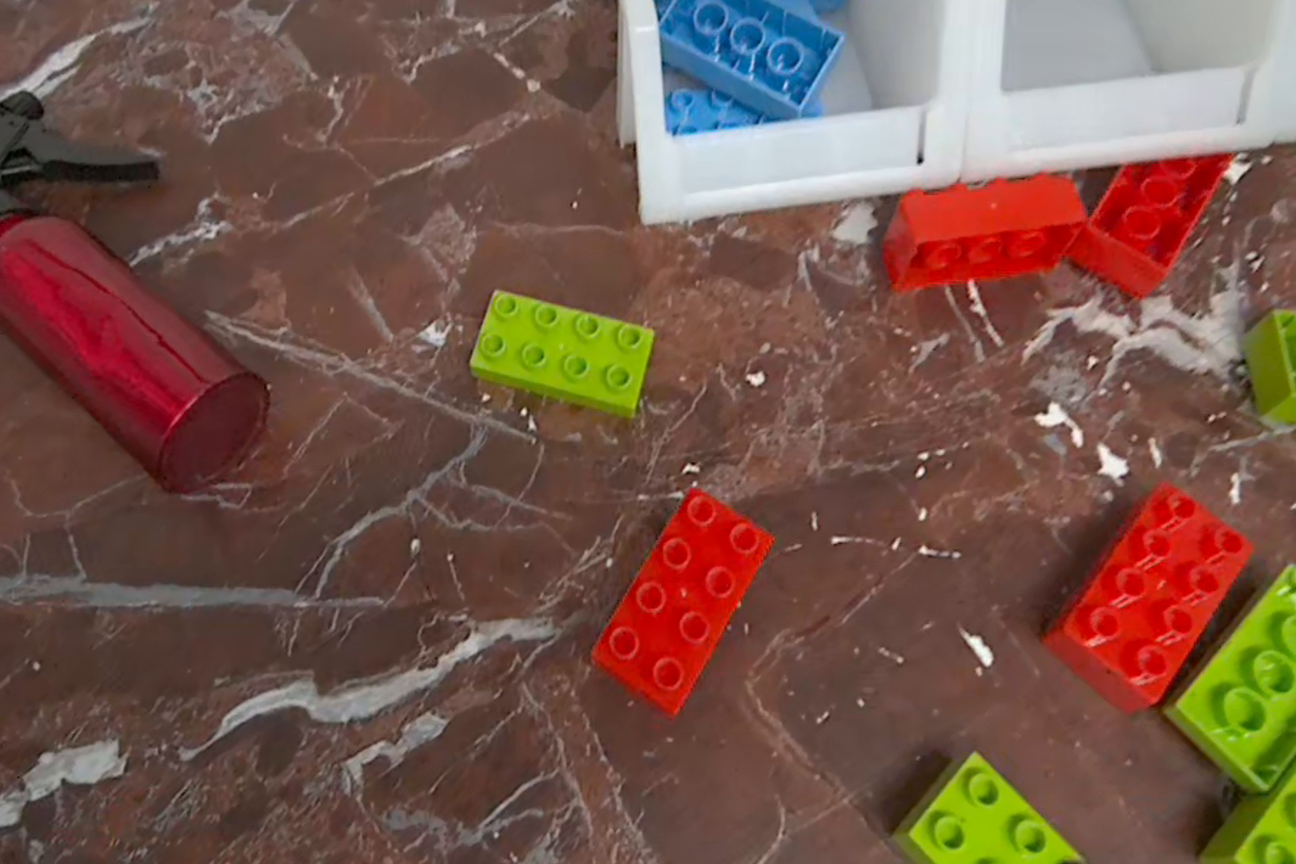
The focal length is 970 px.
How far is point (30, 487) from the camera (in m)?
0.356
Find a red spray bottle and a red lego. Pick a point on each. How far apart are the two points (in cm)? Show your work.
Red spray bottle: pixel (112, 333), depth ≈ 33.0 cm
Red lego: pixel (679, 602), depth ≈ 31.1 cm
Offset in the image plane ≈ 20.7 cm
Depth offset = 33.0 - 31.1 = 1.9 cm
Distance = √(offset in the image plane² + depth offset²) = √(20.7² + 1.9²) = 20.8 cm
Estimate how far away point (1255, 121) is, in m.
0.359
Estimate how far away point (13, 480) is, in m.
0.357
